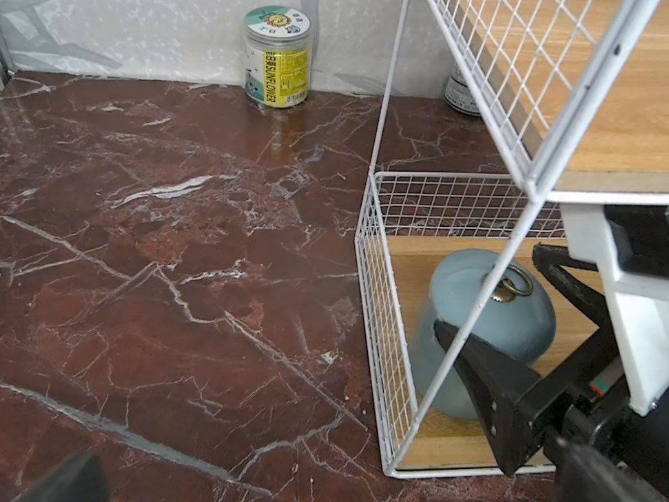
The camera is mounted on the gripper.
Quick one: depth of the spot at pixel column 603, row 406? Round it.
Answer: approx. 0.20 m
Would you say the spot at pixel column 653, row 0 is behind the spot at pixel column 393, row 146, depth-wise, from the camera's view? Yes or no?
Answer: no
Tell me the distance from the camera to the spot at pixel column 124, row 411. Round it.
Answer: approx. 0.33 m
